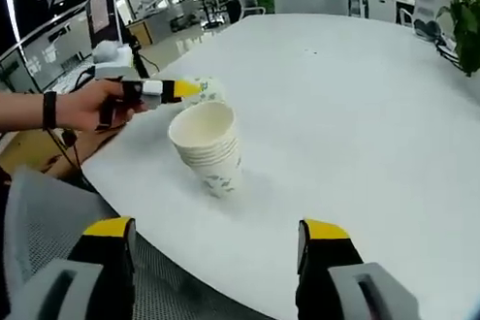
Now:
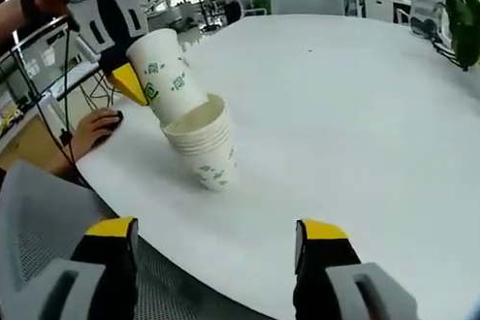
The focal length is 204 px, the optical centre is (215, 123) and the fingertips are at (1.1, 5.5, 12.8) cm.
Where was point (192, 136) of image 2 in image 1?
[200, 148]
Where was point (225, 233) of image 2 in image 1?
[231, 239]
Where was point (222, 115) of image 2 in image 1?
[231, 128]
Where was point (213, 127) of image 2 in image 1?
[222, 140]
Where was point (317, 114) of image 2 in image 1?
[321, 119]
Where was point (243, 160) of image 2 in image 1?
[249, 164]
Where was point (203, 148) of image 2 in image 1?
[211, 160]
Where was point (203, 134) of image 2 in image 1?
[211, 146]
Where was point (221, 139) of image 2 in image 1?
[229, 151]
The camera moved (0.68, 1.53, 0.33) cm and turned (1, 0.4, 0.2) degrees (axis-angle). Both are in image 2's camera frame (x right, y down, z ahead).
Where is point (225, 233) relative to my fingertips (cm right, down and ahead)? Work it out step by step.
Match in image 1: (231, 239)
Lens distortion: too large to triangulate
Estimated depth ≈ 21.1 cm
Right of the camera ≈ 1.1 cm
Down from the camera ≈ 12.7 cm
Offset = (right, down, depth) - fingertips = (1.1, 12.7, 21.1) - (1.1, 5.5, 12.8) = (0.0, 7.2, 8.3) cm
Between the fingers? no
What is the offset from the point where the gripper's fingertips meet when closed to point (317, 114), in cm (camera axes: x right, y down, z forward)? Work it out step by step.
Match in image 1: (321, 119)
Lens distortion: too large to triangulate
Estimated depth ≈ 32.2 cm
Right of the camera ≈ 17.6 cm
Down from the camera ≈ -1.5 cm
Offset = (right, down, depth) - fingertips = (17.6, -1.5, 32.2) - (1.1, 5.5, 12.8) = (16.5, -7.0, 19.4) cm
Between the fingers? no
